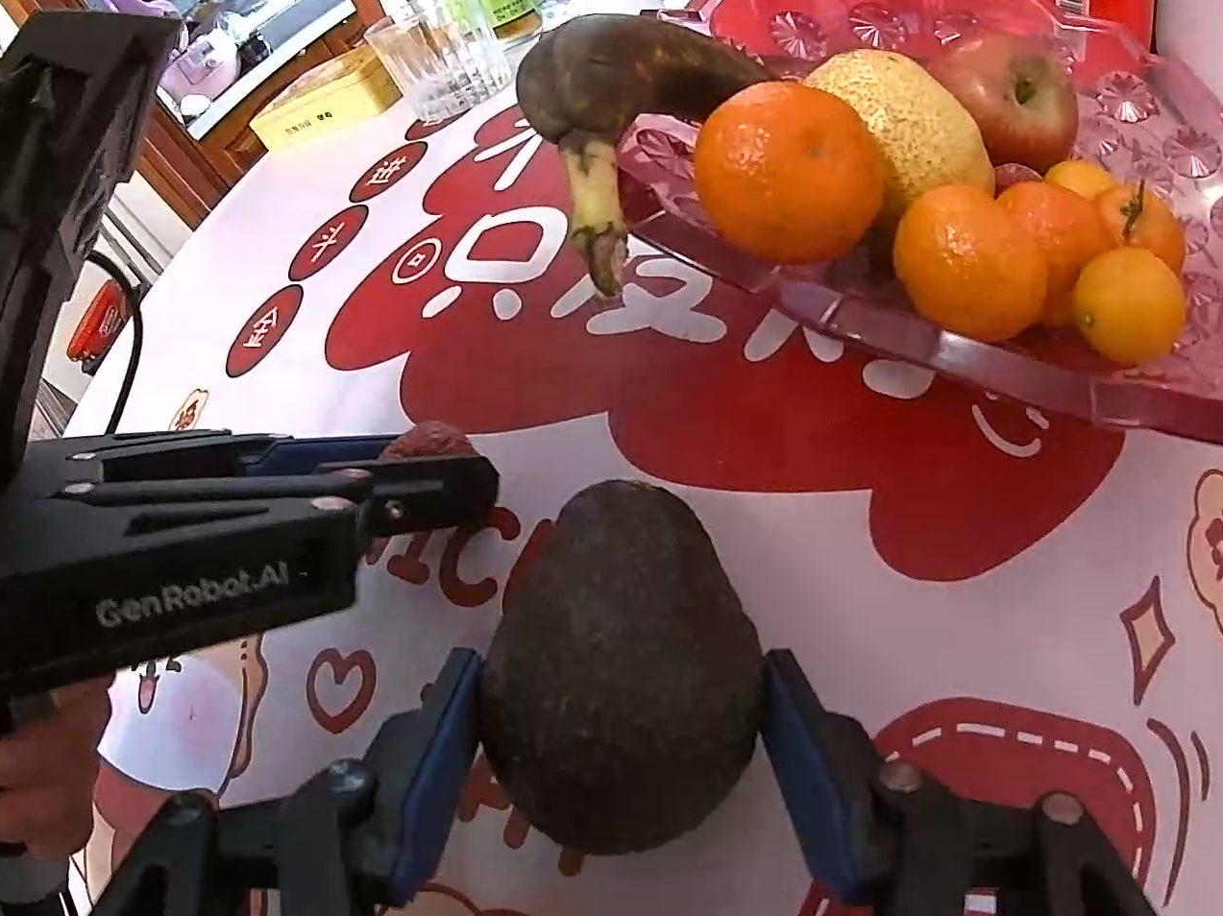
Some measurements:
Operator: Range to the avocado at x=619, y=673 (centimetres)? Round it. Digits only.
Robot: 10
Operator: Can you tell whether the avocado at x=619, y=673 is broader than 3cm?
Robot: Yes
